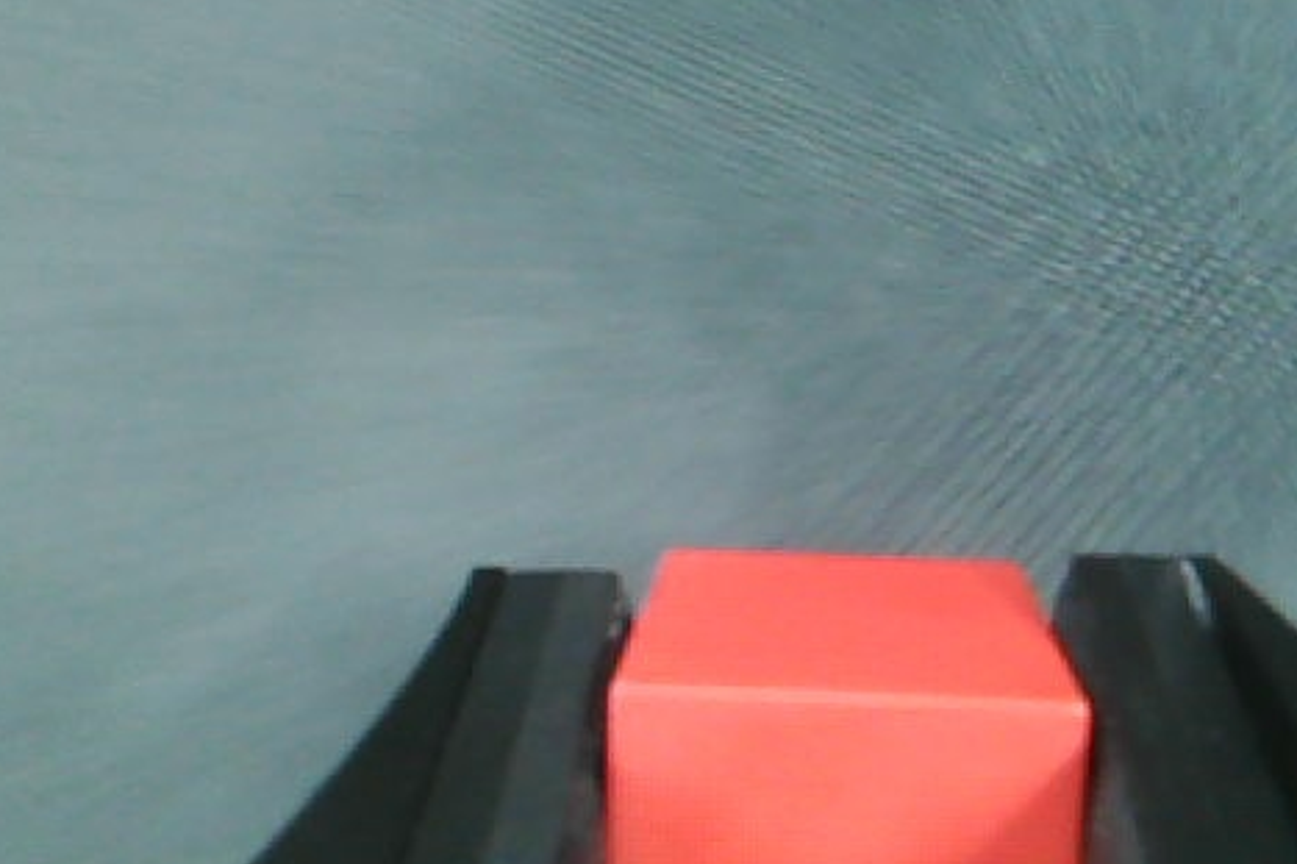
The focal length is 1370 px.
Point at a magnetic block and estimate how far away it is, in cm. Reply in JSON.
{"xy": [848, 734], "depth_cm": 9.5}
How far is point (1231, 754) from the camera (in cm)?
8.9
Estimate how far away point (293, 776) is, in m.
0.145
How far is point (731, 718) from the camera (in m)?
0.095
